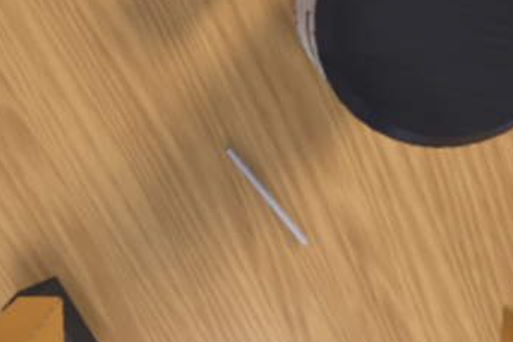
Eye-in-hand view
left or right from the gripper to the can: right
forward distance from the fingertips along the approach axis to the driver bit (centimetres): 15
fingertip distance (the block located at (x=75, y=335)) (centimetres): 22
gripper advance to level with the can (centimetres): 2
